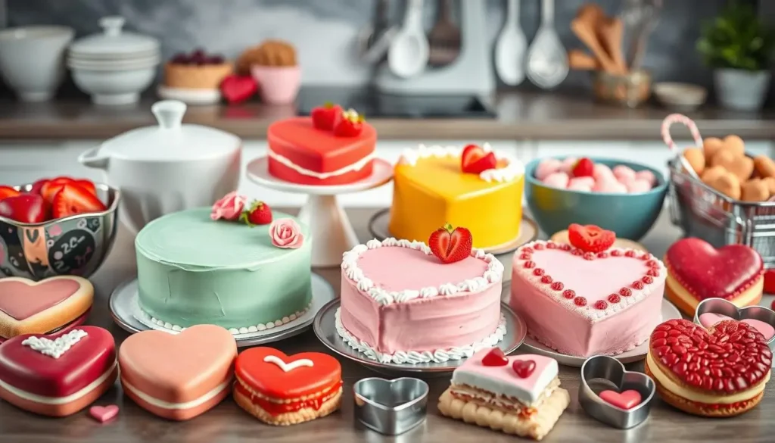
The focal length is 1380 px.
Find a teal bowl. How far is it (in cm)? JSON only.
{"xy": [594, 203], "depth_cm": 184.8}
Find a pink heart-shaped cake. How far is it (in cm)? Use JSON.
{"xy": [587, 297], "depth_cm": 156.9}
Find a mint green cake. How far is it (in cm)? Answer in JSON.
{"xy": [220, 273], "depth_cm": 156.8}
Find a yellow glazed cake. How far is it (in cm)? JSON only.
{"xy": [458, 193], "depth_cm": 177.8}
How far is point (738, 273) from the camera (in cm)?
167.1
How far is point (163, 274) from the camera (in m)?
1.58
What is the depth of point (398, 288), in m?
1.54
